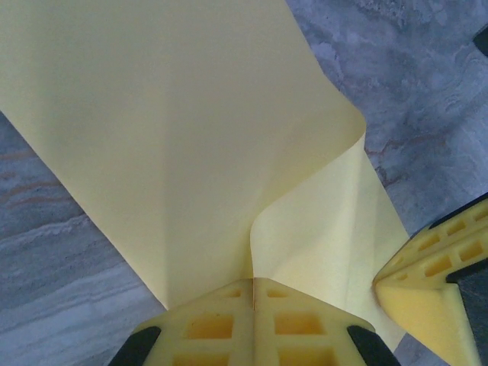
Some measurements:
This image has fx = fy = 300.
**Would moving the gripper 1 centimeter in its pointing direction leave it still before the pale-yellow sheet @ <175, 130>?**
Yes.

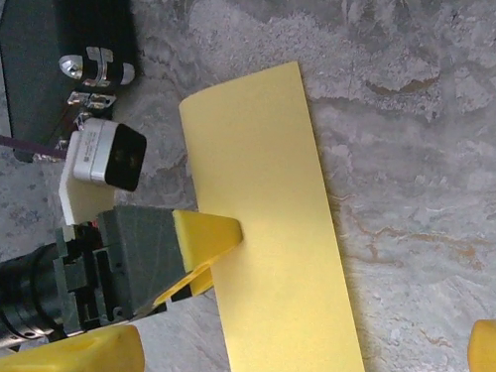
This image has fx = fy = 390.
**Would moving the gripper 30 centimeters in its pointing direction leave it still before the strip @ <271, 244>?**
No.

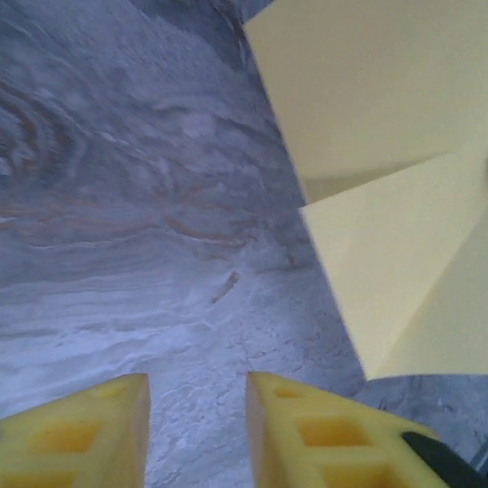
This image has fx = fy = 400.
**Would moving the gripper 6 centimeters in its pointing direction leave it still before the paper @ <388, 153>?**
Yes.

